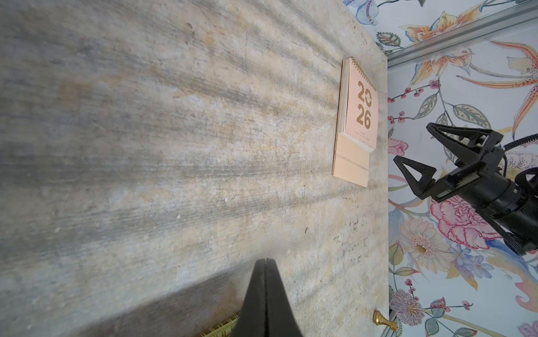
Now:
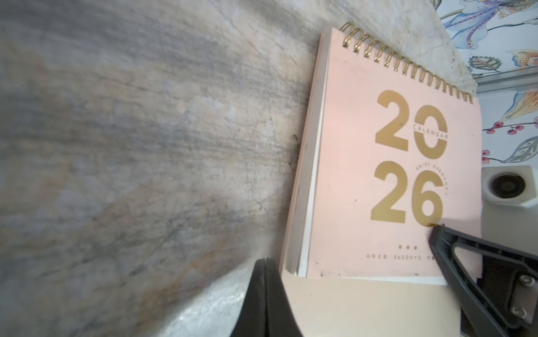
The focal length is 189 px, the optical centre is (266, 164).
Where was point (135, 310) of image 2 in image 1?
[56, 87]
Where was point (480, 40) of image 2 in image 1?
[376, 16]
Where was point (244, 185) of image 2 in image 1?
[144, 39]
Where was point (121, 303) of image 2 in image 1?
[44, 77]
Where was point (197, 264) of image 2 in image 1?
[105, 78]
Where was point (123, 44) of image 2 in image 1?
out of view
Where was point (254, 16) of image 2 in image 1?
out of view
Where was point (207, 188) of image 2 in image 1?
[111, 28]
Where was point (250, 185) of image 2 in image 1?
[149, 41]
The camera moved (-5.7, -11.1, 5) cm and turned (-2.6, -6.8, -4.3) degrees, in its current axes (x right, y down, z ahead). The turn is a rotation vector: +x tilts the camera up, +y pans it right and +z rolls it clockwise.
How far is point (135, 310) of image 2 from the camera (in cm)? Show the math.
Same point in image 1: (56, 87)
Lens distortion: small, but non-square pixels can throw off triangulation
Estimated depth ≈ 7.4 cm
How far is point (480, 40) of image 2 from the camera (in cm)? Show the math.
Same point in image 1: (376, 16)
Lens distortion: small, but non-square pixels can throw off triangulation
Estimated depth ≈ 34.1 cm
